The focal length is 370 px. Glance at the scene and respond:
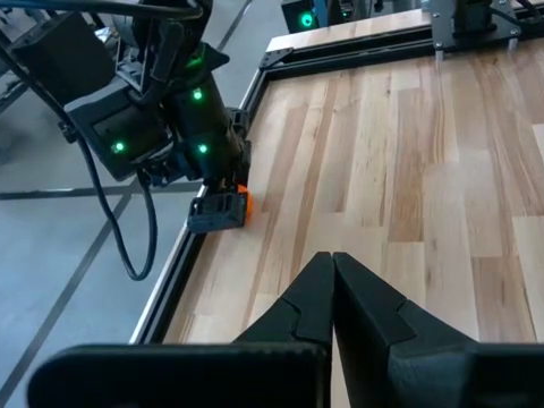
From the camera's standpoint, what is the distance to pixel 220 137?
1.263ft

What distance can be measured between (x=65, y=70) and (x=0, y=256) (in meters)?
1.559

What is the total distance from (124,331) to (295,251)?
50.56 inches

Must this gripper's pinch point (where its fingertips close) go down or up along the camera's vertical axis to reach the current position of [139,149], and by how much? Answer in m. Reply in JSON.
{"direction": "up", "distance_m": 0.072}

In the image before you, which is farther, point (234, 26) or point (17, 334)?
point (234, 26)

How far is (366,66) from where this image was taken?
63.3 cm

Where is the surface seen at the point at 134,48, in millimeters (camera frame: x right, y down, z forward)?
(-120, -137, 333)

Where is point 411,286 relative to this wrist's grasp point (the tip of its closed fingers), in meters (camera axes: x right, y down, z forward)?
(0.120, 0.062, 0.245)

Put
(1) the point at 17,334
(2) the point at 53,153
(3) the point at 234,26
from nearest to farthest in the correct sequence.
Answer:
(1) the point at 17,334, (2) the point at 53,153, (3) the point at 234,26

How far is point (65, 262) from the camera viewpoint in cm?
189.5

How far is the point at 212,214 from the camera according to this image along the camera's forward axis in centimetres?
43.1

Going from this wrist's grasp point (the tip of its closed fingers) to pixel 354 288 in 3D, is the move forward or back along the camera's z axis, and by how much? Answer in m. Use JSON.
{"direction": "back", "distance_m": 0.029}

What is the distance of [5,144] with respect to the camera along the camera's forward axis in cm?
312.8

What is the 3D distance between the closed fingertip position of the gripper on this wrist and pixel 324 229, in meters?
0.332

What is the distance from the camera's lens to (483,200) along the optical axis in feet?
1.263

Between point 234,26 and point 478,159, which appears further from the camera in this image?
point 234,26

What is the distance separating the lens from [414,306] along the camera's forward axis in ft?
0.228

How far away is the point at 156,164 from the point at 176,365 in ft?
1.205

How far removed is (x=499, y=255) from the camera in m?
0.340

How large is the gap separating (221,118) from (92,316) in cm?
150.4

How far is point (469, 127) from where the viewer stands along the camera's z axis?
46.0cm

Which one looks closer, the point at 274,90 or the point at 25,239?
the point at 274,90

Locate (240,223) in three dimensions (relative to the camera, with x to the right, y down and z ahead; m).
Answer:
(-0.036, 0.024, 0.443)

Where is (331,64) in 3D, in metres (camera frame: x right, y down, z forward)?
(0.108, -0.252, 0.654)

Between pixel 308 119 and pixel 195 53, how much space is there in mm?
282

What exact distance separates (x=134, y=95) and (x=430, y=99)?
1.321 ft

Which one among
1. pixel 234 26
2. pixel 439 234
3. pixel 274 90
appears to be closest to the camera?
pixel 439 234
